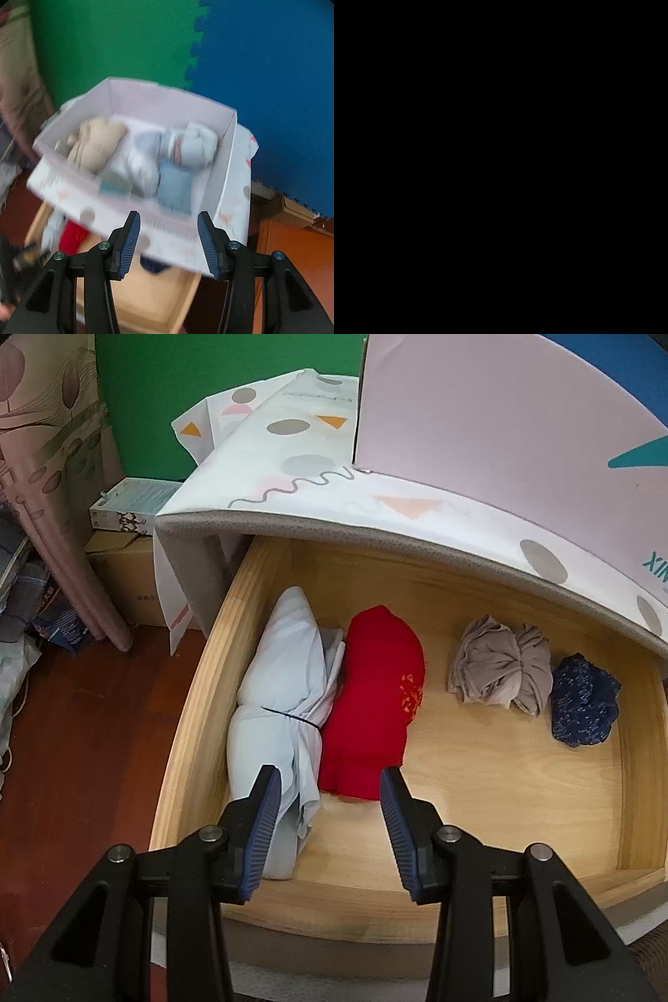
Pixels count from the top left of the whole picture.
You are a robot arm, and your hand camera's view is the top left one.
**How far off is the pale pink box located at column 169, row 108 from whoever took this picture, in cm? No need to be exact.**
Roughly 31 centimetres from the viewpoint.

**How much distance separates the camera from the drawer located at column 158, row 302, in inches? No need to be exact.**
About 10 inches.

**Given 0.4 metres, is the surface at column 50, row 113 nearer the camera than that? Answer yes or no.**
no

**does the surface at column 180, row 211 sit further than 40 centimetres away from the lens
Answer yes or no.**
no

